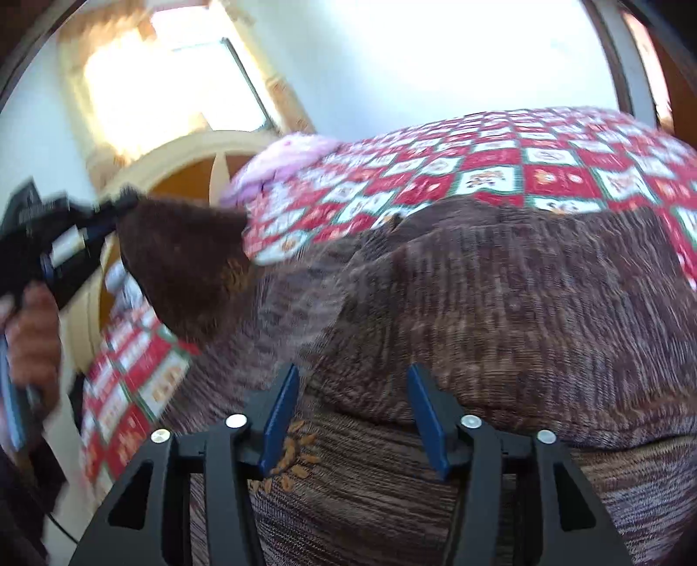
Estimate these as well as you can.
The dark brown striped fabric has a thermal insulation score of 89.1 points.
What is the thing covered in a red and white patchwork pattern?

It is a bed with a patchwork cover.

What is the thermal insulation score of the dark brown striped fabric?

Its thermal insulation score is 89.1 points.

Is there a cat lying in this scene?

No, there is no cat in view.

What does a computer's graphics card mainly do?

A graphics card mainly produces the images shown on the screen.

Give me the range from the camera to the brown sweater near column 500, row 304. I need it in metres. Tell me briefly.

About 0.122 m.

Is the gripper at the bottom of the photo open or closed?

The gripper is open, with a gap between its two blue-tipped fingers.

